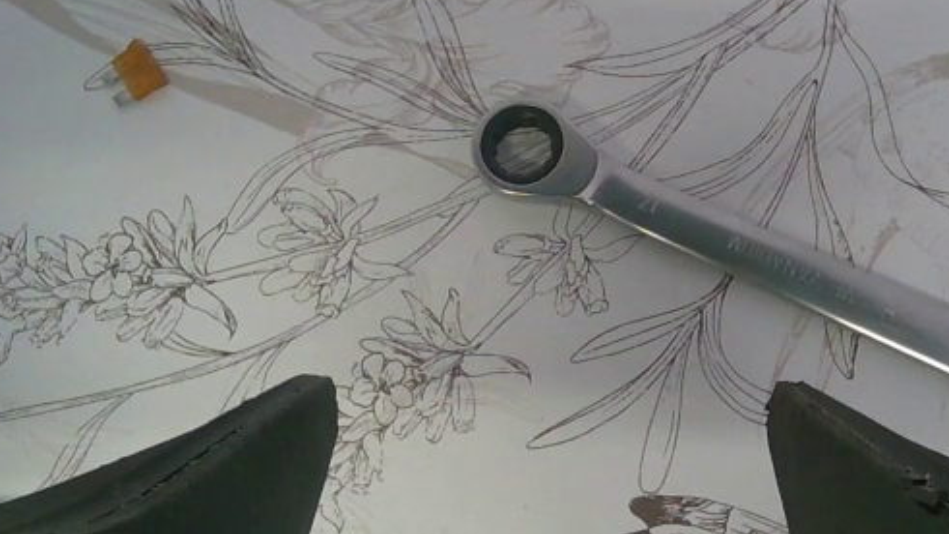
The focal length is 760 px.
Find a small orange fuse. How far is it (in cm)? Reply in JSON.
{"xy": [134, 68], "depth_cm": 25.9}
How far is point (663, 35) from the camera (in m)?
0.250
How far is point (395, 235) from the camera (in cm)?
24.6
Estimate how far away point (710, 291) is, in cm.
23.6
